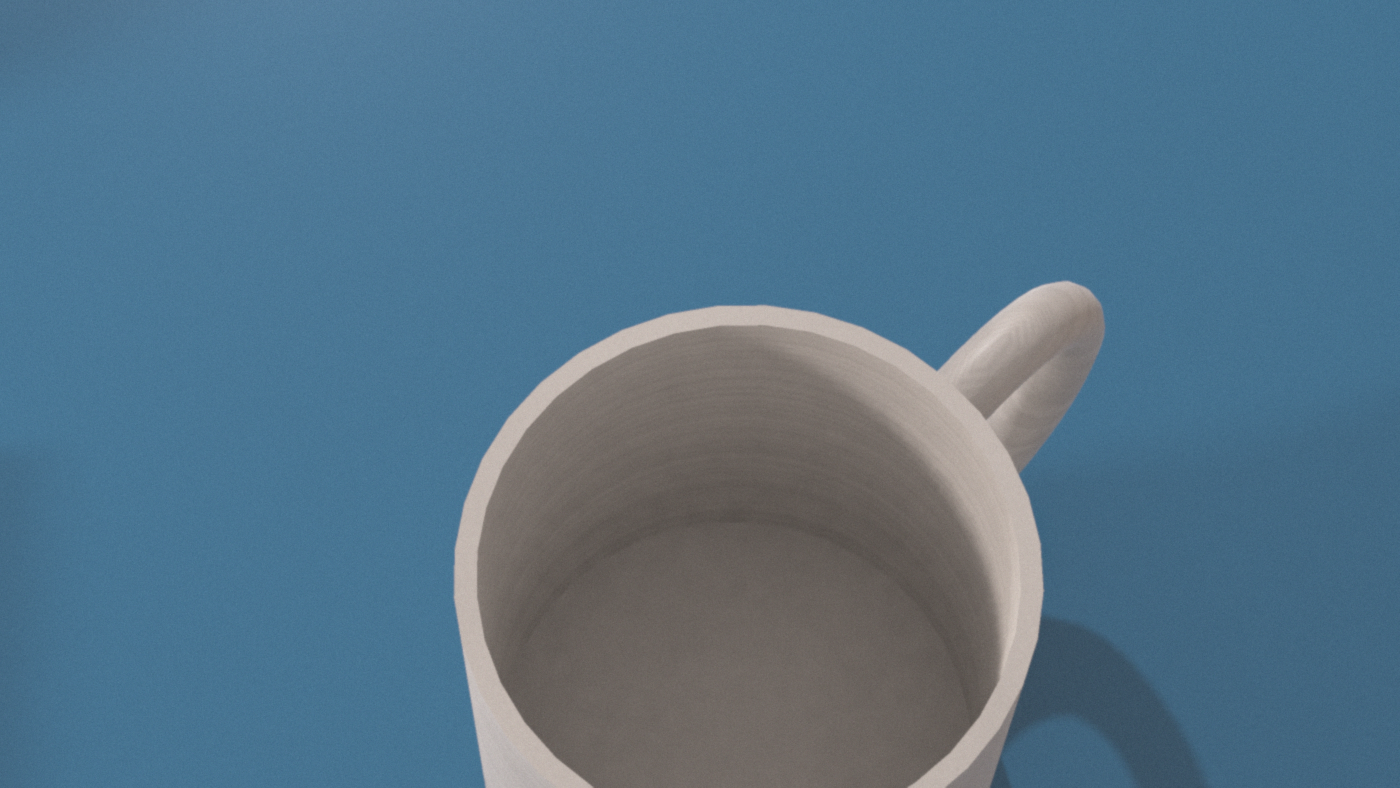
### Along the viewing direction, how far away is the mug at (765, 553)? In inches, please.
Approx. 19.7 in.

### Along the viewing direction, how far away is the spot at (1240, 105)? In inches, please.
Approx. 21.2 in.

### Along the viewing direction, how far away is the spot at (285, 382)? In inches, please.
Approx. 20.3 in.

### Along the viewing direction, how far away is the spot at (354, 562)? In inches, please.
Approx. 19.8 in.

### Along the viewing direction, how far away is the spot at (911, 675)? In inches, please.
Approx. 19.4 in.

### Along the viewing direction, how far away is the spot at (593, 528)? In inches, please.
Approx. 19.1 in.

